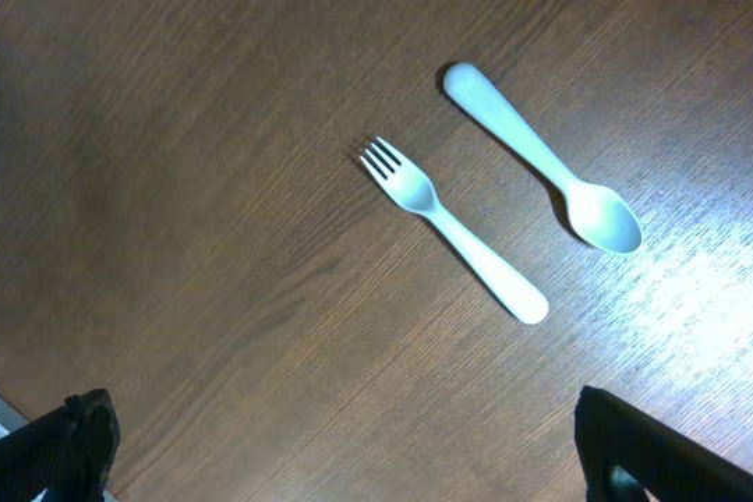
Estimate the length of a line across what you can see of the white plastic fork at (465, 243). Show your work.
Physical size ≈ 16.1 cm
Edges: (368, 146), (541, 319)
Apparent size = √((541 - 368)² + (319 - 146)²) = 245 px
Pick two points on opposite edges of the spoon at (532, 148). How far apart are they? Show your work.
Physical size ≈ 16.1 cm
Edges: (451, 67), (634, 250)
Apparent size = √((634 - 451)² + (250 - 67)²) = 259 px
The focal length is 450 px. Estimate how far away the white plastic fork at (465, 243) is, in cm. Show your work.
Distance = focal length × physical size / apparent size = 450 × 16.1 / 245 = 29.6 cm
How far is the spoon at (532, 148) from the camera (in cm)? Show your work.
Distance = focal length × physical size / apparent size = 450 × 16.1 / 259 = 28.0 cm
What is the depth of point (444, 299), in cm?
30.6
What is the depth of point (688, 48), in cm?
27.1
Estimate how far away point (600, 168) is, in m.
0.286
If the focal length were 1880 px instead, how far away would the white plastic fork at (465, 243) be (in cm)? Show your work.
Distance = focal length × physical size / apparent size = 1880 × 16.1 / 245 = 123.5 cm
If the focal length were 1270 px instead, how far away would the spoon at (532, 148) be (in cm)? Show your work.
Distance = focal length × physical size / apparent size = 1270 × 16.1 / 259 = 78.9 cm
